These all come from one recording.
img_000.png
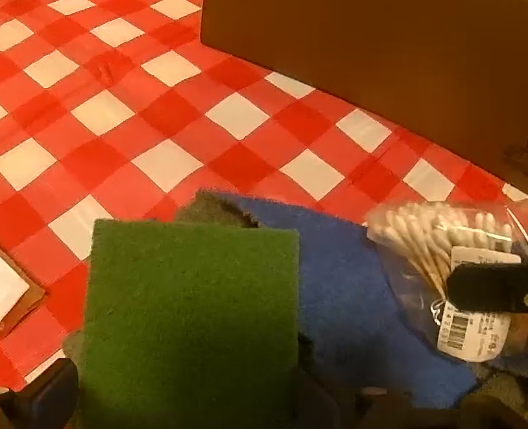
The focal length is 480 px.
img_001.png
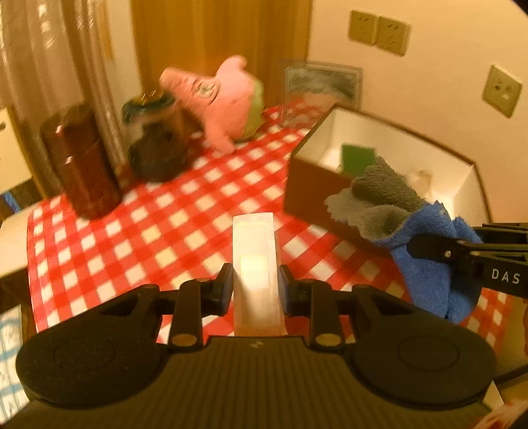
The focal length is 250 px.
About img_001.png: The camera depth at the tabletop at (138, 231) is 37.9cm.
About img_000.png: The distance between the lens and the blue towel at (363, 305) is 21.1cm.
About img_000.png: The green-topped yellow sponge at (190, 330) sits 13.6cm from the camera.
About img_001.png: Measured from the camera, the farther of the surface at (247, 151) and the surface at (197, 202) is the surface at (247, 151).
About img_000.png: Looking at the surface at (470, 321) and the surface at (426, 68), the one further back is the surface at (426, 68).
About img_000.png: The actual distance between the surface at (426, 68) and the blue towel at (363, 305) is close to 14.3cm.
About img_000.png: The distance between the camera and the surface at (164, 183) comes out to 24.2cm.
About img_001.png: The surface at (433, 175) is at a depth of 43.5cm.
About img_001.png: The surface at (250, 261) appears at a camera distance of 15.3cm.
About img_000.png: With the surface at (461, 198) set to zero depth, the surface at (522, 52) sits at -5.2cm.
